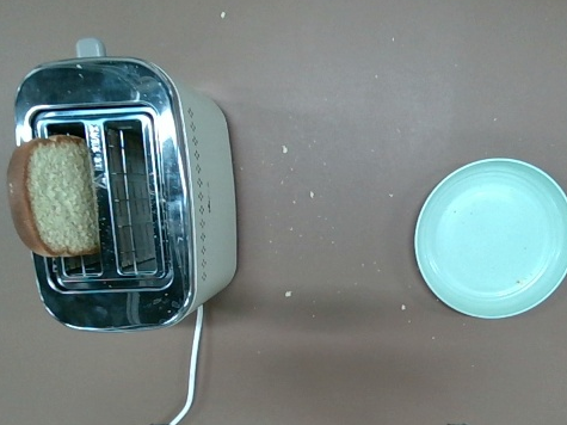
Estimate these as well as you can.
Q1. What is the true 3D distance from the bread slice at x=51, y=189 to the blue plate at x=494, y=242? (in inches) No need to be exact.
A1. 19

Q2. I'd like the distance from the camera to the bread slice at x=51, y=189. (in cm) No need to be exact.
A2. 39

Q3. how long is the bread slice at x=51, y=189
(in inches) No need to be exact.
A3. 4

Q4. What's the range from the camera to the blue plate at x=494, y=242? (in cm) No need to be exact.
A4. 58

